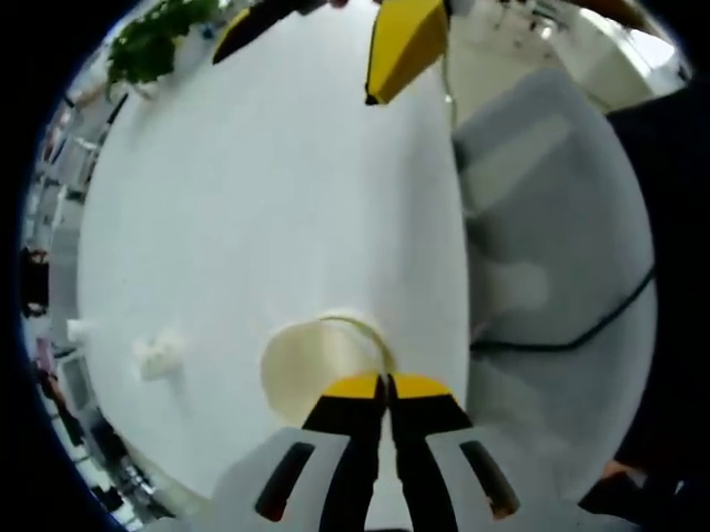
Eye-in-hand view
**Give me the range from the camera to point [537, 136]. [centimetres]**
About 16.2 centimeters from the camera.

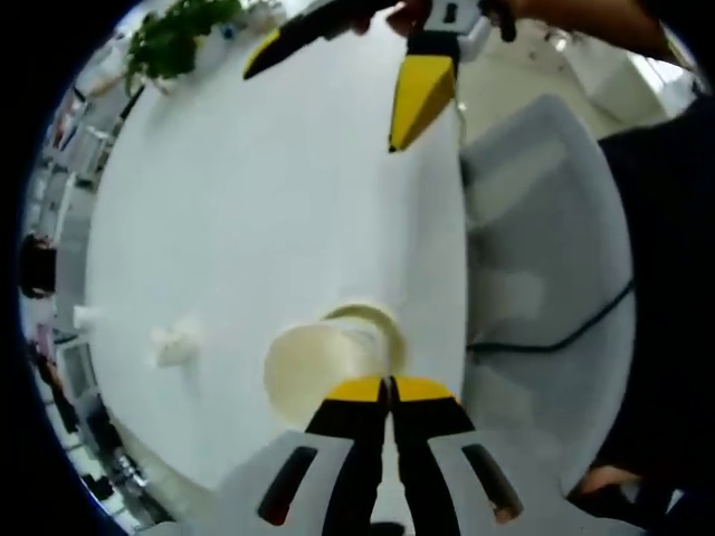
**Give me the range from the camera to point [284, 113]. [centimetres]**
About 28.2 centimeters from the camera.

